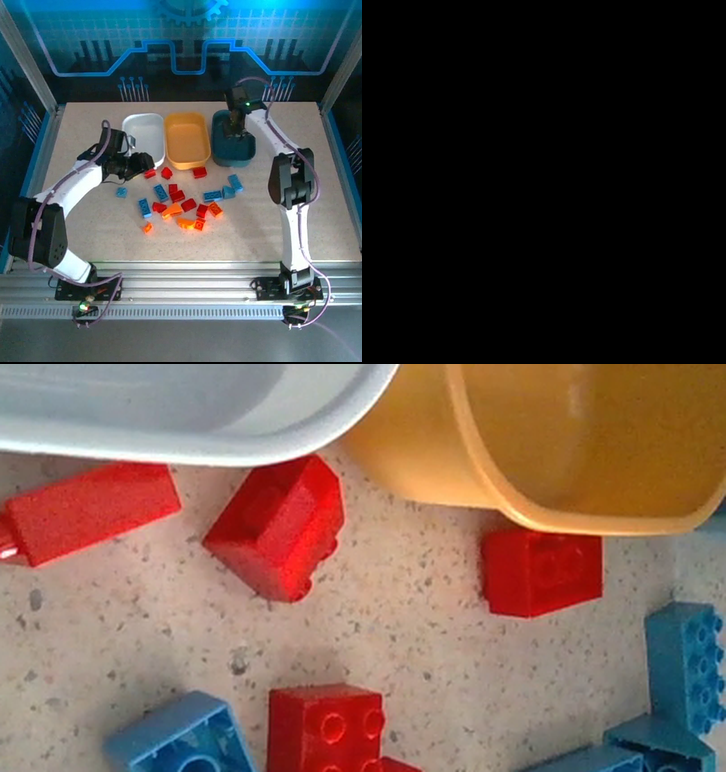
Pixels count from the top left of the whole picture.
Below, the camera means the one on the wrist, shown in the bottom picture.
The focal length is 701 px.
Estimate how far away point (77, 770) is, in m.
0.19
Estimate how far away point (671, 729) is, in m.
0.33
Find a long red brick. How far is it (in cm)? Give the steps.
Location: (74, 512)
Edge pixels: (62, 479), (87, 548)
Size in pixels = √((87 − 62)² + (548 − 479)²) = 73 px
Real size ≈ 1.6 cm
Distance from the camera = focal length × real size ÷ size in pixels = 701 × 1.6 ÷ 73 = 15.4 cm
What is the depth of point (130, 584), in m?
0.19
